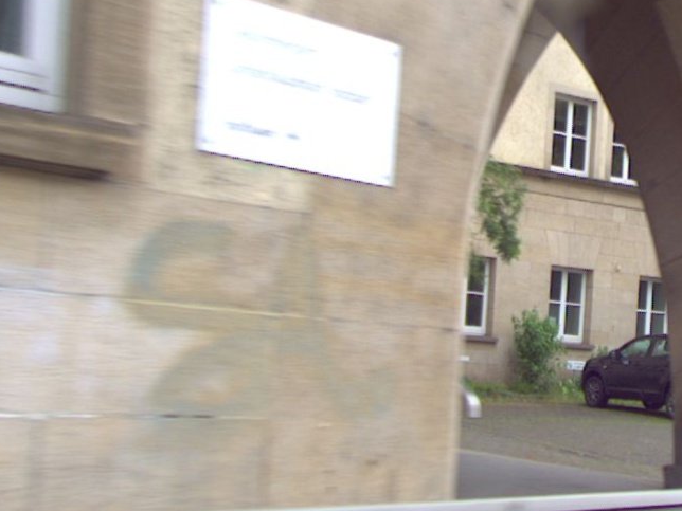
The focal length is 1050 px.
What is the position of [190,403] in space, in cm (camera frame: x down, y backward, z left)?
(41, -309, 42)

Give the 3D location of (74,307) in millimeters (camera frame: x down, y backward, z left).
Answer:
(140, -2962, 697)

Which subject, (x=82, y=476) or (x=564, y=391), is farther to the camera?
(x=564, y=391)

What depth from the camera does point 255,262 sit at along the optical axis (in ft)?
10.7

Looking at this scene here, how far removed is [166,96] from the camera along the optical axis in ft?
10.3

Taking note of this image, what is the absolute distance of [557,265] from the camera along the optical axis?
2430 cm

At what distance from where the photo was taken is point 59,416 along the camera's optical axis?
2916mm

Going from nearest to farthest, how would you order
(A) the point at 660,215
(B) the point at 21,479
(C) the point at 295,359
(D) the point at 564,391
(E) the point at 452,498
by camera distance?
(B) the point at 21,479, (C) the point at 295,359, (E) the point at 452,498, (A) the point at 660,215, (D) the point at 564,391

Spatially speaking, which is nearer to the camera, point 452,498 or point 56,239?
point 56,239

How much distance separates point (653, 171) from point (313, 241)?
382 centimetres

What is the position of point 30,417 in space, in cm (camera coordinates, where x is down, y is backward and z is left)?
(41, -288, 79)

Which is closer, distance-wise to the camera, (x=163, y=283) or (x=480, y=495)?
(x=163, y=283)

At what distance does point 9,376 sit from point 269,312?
76 centimetres

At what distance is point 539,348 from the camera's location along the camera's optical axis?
22.5 meters

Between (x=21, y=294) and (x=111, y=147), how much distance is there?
0.44 metres

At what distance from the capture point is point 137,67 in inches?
121

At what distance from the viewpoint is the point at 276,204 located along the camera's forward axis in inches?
129

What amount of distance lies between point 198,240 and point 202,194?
14 cm

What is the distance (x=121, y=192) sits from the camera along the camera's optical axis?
9.95ft

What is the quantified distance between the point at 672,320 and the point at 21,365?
4.42m

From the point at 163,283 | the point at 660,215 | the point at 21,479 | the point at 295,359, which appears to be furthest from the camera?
the point at 660,215

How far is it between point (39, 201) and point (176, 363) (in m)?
0.55

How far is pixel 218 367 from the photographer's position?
3164mm
